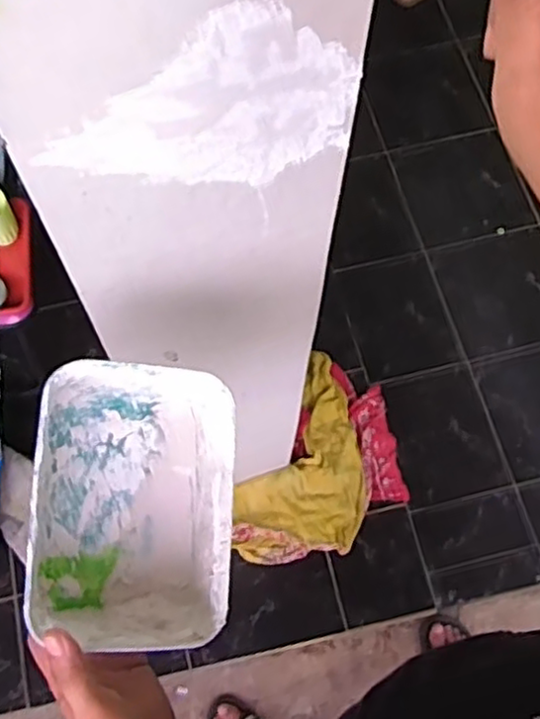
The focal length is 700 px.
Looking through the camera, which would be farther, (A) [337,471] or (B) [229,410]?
(A) [337,471]

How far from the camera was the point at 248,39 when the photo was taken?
41.4cm

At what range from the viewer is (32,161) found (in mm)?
457

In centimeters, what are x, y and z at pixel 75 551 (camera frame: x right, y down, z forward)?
(-15.1, 14.9, 53.1)

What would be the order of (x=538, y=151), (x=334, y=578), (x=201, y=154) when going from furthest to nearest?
(x=334, y=578)
(x=201, y=154)
(x=538, y=151)

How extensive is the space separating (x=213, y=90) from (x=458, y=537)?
47.30 inches

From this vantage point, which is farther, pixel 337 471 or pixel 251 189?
pixel 337 471

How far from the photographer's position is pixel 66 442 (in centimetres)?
55.0

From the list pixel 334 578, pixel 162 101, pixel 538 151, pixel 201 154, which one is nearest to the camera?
pixel 538 151

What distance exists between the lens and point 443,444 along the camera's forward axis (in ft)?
4.909

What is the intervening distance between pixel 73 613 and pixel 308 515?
83.5cm

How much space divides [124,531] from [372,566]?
0.861m

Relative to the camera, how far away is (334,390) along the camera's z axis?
4.637ft

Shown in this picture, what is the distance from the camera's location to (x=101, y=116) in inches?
17.25

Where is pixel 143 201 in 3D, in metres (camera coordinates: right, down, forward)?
(-0.092, -0.115, 0.517)

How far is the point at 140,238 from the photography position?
0.560 m

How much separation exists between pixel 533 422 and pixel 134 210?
50.01 inches

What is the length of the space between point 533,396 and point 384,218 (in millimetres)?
540

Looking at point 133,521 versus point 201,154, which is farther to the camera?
point 133,521

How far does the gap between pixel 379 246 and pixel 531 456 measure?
60.2 centimetres

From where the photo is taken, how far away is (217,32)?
40.5 cm

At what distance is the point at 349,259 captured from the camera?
167.5 centimetres

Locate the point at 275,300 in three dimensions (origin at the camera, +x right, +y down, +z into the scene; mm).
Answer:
(5, -60, 717)
